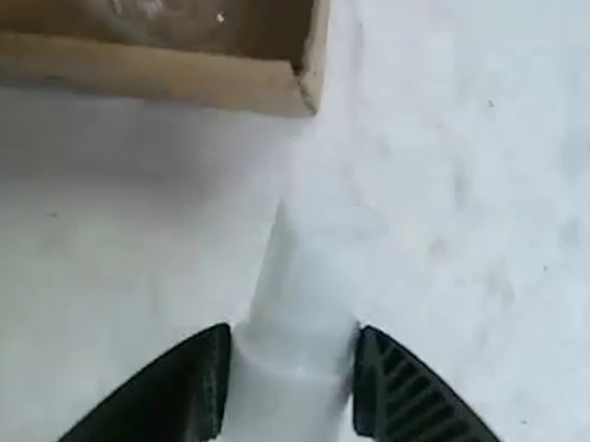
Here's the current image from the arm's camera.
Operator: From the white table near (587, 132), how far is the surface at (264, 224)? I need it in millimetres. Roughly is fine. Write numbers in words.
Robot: ninety-one millimetres
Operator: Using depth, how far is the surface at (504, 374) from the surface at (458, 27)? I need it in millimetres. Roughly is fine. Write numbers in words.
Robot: ninety-six millimetres
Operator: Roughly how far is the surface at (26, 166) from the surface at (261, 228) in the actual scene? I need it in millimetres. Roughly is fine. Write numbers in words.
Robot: seventy-three millimetres
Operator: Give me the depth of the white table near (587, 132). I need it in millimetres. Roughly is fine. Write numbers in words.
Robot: one hundred ninety-seven millimetres
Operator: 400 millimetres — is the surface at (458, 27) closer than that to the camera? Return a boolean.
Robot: true
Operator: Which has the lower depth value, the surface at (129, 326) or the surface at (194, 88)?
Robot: the surface at (194, 88)
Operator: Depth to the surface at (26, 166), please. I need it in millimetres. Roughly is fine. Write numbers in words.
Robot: two hundred sixteen millimetres
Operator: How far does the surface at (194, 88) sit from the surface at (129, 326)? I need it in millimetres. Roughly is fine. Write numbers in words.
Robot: seventy-five millimetres
